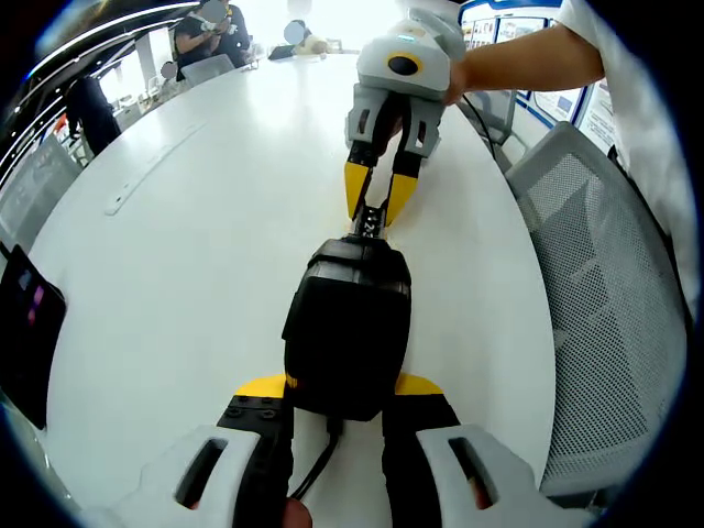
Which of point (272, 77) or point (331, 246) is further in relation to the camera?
point (272, 77)

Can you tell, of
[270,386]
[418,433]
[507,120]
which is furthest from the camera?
[507,120]

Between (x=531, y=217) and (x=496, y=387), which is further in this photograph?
(x=531, y=217)

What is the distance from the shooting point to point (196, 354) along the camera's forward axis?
13.9 centimetres

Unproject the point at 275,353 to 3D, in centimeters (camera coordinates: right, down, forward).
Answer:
(-4.9, 5.9, 14.7)

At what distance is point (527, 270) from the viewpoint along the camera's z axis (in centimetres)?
19.5

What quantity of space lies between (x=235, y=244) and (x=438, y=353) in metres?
0.191

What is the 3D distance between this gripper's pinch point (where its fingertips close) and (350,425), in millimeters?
41

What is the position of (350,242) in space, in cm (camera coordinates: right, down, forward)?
(0.2, -1.0, 9.6)

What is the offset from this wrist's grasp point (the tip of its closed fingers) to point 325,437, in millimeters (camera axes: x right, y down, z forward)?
(-17, 48, 1)

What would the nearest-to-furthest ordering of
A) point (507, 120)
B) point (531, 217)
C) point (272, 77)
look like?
point (531, 217), point (272, 77), point (507, 120)

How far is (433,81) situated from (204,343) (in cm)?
27.0

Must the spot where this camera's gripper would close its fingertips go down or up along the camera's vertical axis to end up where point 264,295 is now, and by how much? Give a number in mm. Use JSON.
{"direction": "up", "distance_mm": 37}

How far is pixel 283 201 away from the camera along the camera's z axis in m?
0.226

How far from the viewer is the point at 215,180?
0.811ft

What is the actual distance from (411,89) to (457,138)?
0.260 m

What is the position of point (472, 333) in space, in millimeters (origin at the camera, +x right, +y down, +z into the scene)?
(99, 52, 158)

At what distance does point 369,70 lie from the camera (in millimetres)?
137

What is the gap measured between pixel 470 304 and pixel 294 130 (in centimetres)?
34.8

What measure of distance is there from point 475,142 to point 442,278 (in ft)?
1.112

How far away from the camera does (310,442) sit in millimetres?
114

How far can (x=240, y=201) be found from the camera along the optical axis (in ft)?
0.738

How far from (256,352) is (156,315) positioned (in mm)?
106

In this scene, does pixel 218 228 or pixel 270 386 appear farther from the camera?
pixel 218 228

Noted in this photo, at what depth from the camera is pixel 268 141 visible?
0.301 metres

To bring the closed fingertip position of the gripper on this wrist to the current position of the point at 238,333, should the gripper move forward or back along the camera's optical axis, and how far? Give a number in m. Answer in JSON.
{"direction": "forward", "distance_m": 0.036}

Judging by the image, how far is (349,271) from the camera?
8.1 centimetres
